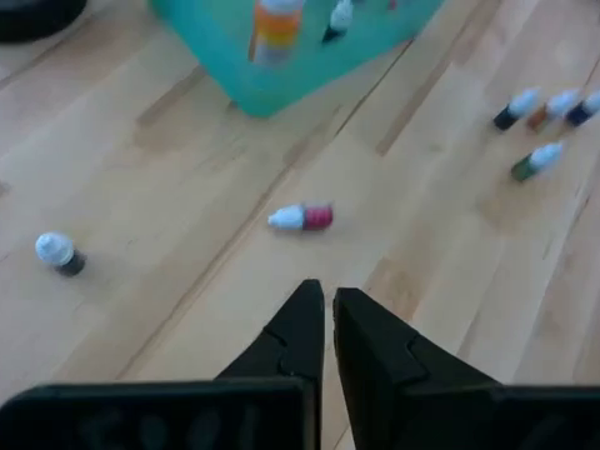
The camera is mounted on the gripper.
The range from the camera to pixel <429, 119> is 38.2 centimetres.
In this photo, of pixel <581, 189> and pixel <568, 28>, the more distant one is pixel <568, 28>.
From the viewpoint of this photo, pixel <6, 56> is 30.9 centimetres away.
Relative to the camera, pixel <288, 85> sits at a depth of 32.4 centimetres.
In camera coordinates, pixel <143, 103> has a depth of 32.2 centimetres.
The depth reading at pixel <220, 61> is 31.9 centimetres.
